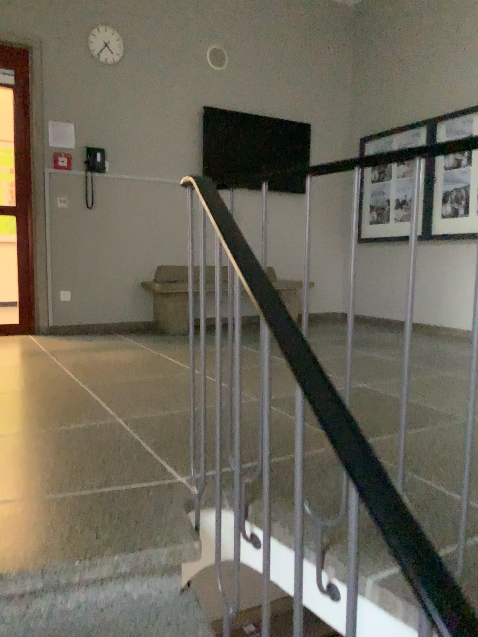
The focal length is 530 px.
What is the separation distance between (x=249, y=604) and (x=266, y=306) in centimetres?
59

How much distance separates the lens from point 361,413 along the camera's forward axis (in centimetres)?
244

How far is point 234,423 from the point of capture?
3.75ft

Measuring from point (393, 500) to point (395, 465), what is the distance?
1217 mm

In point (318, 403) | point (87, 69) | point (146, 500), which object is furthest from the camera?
point (87, 69)

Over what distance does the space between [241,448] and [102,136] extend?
12.4 ft

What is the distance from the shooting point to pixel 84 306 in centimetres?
479

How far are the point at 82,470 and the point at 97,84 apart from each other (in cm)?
395

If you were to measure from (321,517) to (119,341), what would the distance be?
3192mm

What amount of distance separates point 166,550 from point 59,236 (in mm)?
3807

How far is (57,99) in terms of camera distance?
177 inches

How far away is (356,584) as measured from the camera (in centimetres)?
113

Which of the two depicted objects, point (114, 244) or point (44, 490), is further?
point (114, 244)

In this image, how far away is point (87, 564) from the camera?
1.25 meters

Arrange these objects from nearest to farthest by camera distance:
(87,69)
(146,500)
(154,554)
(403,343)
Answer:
(403,343), (154,554), (146,500), (87,69)

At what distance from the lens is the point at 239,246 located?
1032mm

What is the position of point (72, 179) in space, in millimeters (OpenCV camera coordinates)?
(-1450, -1158, 4617)

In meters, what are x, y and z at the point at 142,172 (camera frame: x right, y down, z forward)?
(-0.90, -1.31, 4.96)

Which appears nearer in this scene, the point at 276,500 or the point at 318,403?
the point at 318,403

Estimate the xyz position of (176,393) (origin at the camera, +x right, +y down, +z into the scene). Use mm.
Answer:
(-309, 412, 2666)

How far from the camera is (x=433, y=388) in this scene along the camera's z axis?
278 cm

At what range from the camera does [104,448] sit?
190 centimetres

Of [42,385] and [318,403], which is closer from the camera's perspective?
[318,403]
